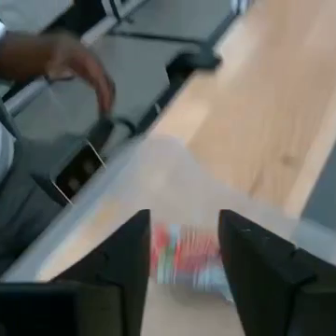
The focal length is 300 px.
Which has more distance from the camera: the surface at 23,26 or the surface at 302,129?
surface at 23,26
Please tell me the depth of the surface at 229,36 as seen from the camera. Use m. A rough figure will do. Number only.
0.4
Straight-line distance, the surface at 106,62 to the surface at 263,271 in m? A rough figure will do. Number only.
2.2
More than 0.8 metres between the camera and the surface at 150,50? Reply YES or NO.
YES
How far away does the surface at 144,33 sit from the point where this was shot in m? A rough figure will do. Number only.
2.2
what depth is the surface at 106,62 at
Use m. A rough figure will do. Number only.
2.1
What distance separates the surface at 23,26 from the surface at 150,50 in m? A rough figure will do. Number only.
0.8
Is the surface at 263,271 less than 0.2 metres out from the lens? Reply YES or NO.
YES
